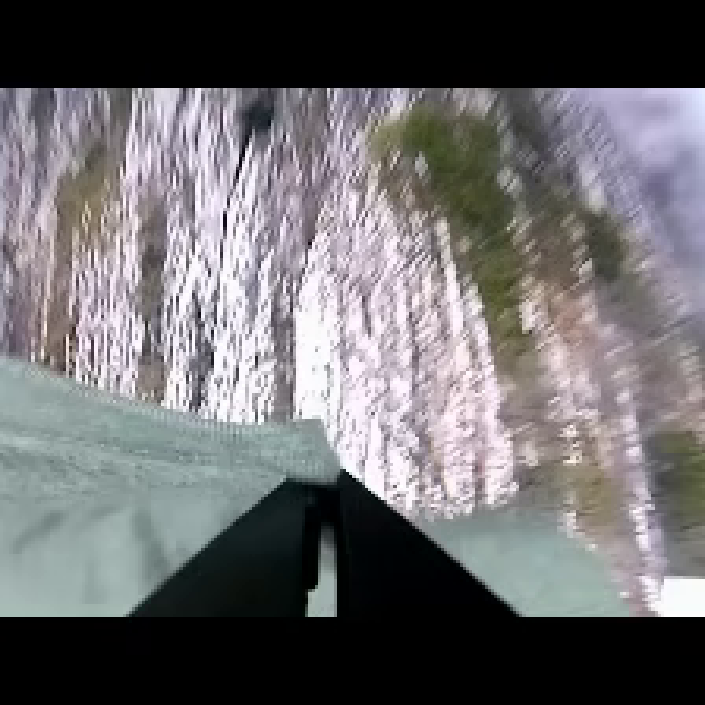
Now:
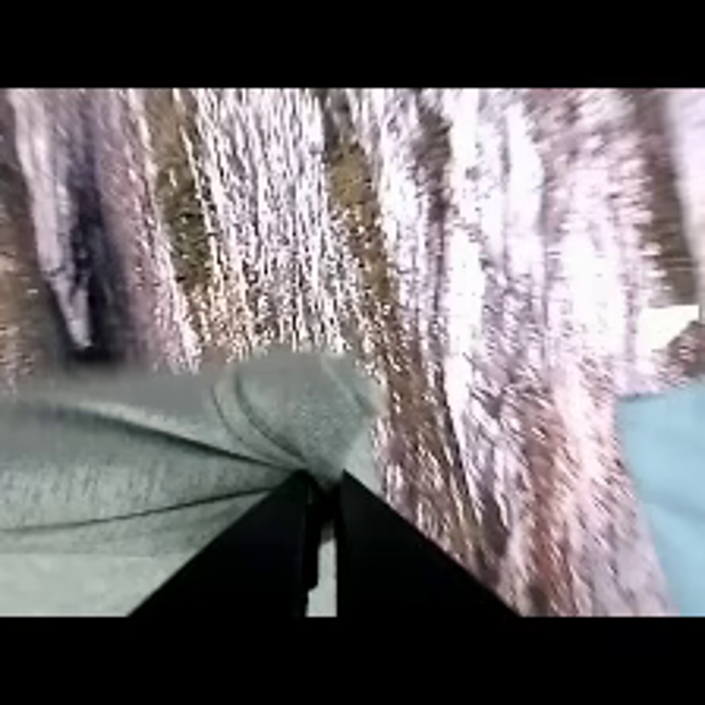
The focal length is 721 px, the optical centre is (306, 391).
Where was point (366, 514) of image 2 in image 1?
on the gripper
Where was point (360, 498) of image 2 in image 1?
on the gripper
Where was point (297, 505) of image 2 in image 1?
on the gripper
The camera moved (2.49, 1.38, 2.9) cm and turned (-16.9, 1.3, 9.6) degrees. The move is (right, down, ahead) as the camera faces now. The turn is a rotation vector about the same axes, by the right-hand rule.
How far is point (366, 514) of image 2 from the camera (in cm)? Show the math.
In image 1: it moves with the camera, so can't triangulate
Estimated depth ≈ 13.6 cm
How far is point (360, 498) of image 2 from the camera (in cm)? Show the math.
In image 1: it moves with the camera, so can't triangulate
Estimated depth ≈ 14.6 cm
